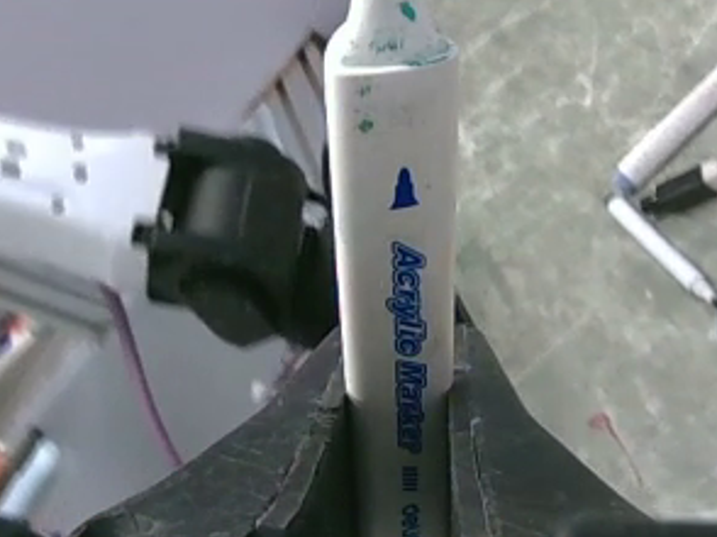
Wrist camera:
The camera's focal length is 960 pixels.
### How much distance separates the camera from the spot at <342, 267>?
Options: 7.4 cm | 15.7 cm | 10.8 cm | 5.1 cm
10.8 cm

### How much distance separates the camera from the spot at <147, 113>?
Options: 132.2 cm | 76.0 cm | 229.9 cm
76.0 cm

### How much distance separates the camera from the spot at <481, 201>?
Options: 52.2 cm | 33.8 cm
52.2 cm

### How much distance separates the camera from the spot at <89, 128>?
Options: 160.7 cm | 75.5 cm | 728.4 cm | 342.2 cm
75.5 cm

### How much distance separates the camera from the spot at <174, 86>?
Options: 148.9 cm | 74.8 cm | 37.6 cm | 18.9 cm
74.8 cm

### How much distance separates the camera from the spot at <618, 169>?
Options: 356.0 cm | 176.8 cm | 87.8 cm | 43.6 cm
43.6 cm

